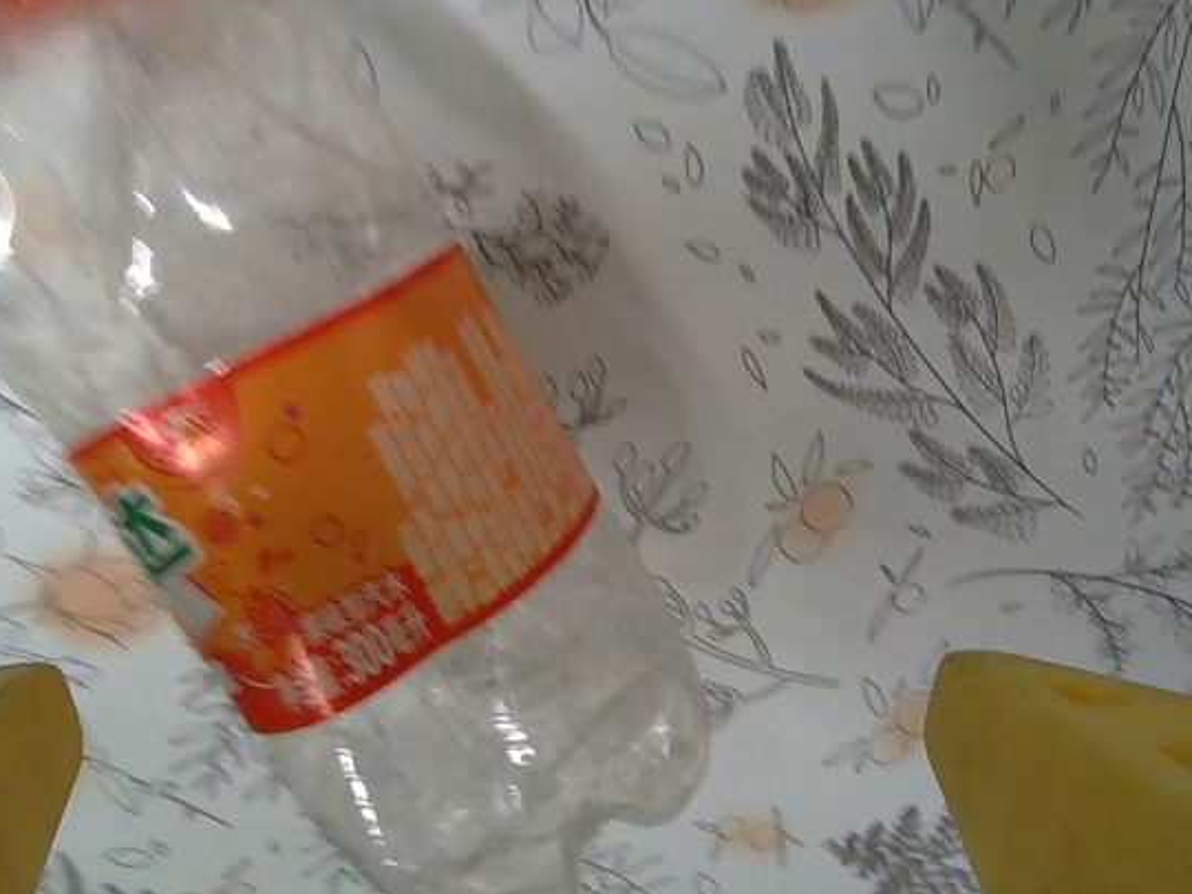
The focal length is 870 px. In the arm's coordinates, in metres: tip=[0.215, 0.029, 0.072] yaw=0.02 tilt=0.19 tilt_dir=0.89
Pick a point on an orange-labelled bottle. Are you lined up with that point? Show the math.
Orange-labelled bottle: pixel (332, 504)
Spot straight below the gripper: (490, 641)
Gap right in the image ≈ -0.018 m
Gap up in the image ≈ 0.019 m
Image right, in the arm's axes = (cos(yaw), sin(yaw)) = (cos(0.02), sin(0.02)) = (1.000, 0.020)
Image up, in the arm's axes = (-sin(yaw), cos(yaw)) = (-0.020, 1.000)
Move = gap right × image right + gap up × image up = -0.018 × (1.000, 0.020) + 0.019 × (-0.020, 1.000) = (-0.018, 0.019) m
Target = tip + move = (0.215, 0.029) + (-0.018, 0.019) = (0.197, 0.048) m
Distance to move = √((-0.018)² + 0.019²) = 0.026 m
Lined up (within 0.02 m)? 0.026 ≥ 0.02, so no
